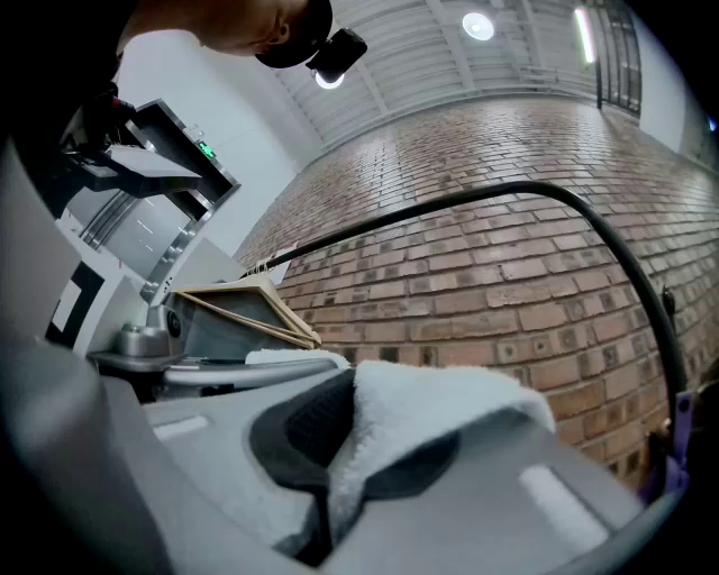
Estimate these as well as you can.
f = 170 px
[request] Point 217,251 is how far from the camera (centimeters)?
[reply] I'd say 96.4 centimeters.
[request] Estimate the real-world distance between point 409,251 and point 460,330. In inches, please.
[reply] Close to 11.5 inches.
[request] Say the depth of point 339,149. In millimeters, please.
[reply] Approximately 2486 millimeters.
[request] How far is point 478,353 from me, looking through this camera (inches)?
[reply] I'd say 11.6 inches.
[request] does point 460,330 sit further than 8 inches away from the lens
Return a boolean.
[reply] True
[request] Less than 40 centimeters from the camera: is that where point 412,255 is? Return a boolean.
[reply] False
